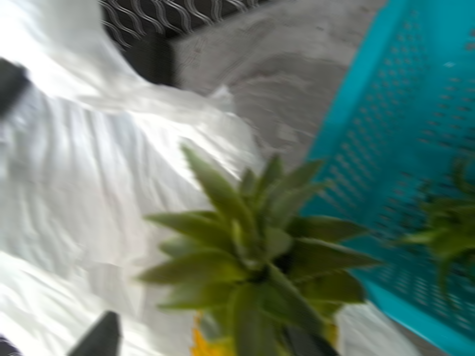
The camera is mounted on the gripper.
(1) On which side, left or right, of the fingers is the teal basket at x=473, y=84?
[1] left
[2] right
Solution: 2
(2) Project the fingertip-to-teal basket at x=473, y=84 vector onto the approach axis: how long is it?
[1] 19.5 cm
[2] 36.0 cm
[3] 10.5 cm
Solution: 1
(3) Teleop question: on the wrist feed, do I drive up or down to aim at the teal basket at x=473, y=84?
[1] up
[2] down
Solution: 1
